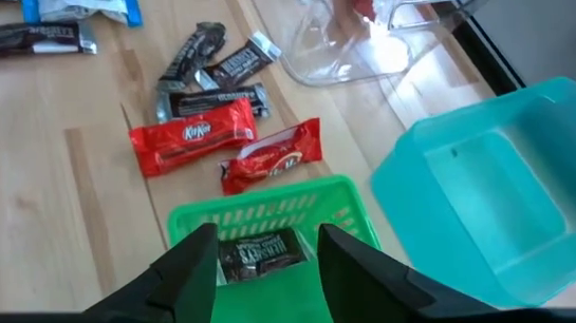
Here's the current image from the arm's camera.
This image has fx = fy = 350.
**Question:** Estimate the distance from the fingertips to the green basket at pixel (276,312). [cm]
**Answer:** roughly 13.2 centimeters

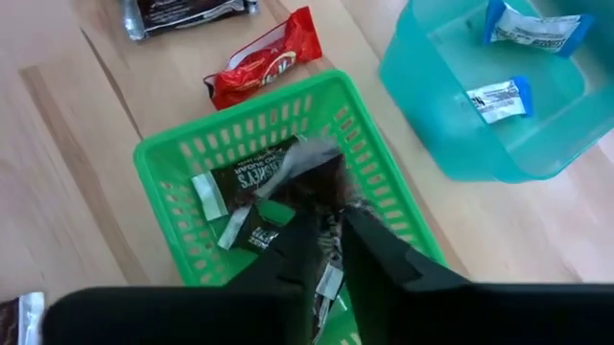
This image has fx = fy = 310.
**Question:** Estimate the distance from the fingertips to the green basket at pixel (182,152). [cm]
**Answer:** roughly 9.3 centimeters

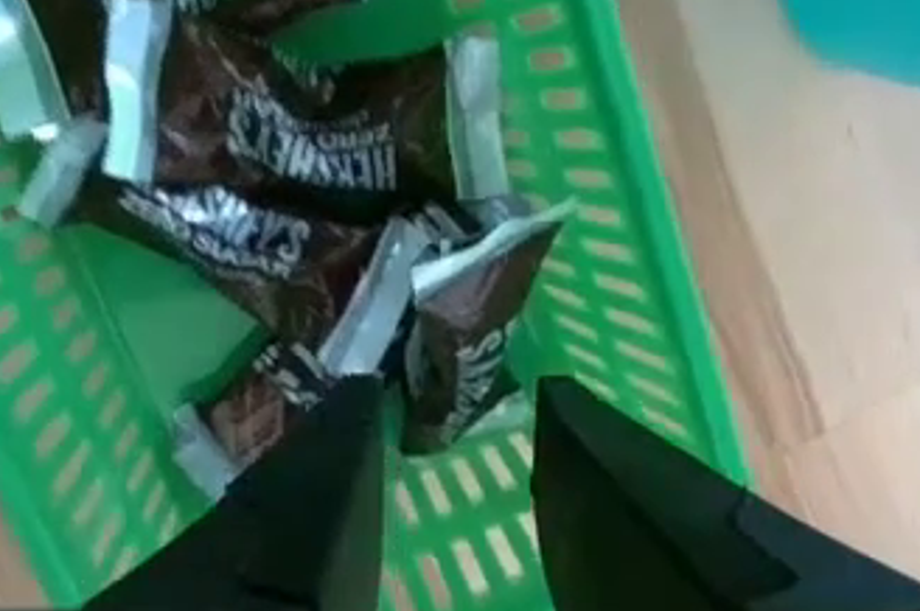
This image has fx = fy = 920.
**Question:** Estimate the distance from the fingertips to the brown bar at pixel (467,320). [cm]
**Answer:** roughly 5.7 centimeters

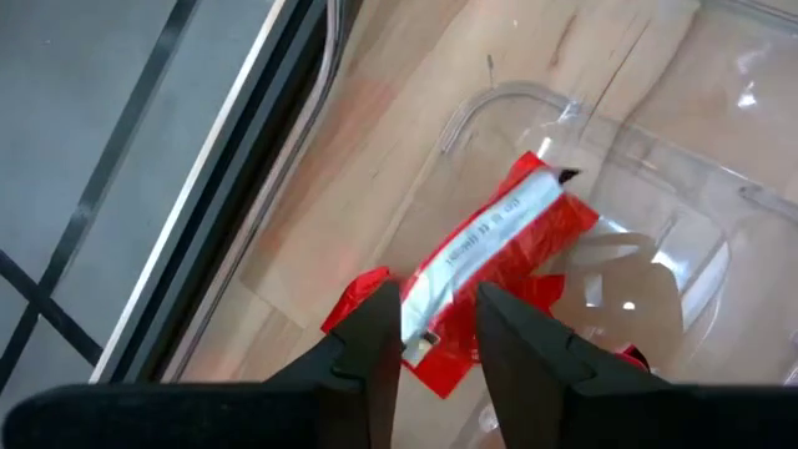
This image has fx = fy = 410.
**Question:** Estimate the distance from the fingertips to the red candy bar at pixel (499,267). [cm]
**Answer:** roughly 2.4 centimeters

